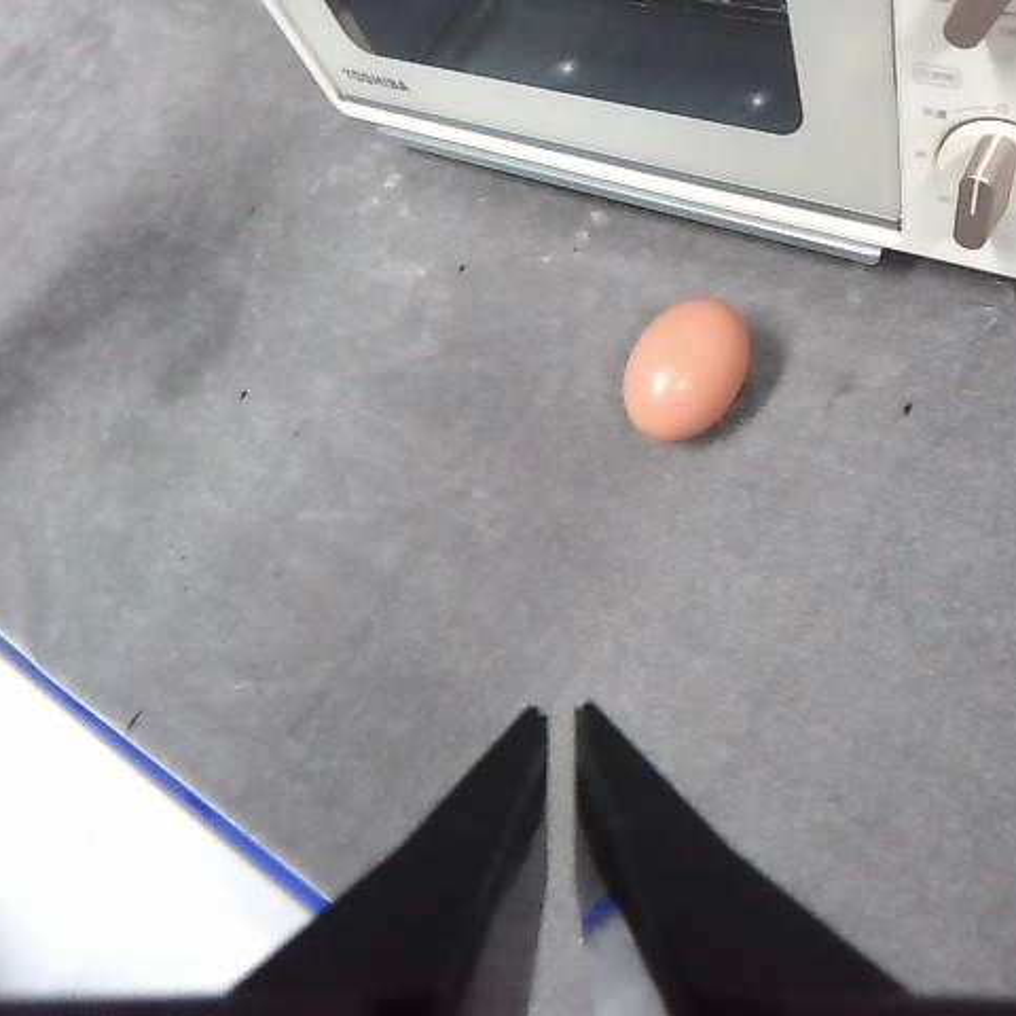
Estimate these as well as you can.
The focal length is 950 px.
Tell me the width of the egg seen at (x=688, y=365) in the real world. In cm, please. 4.3 cm.
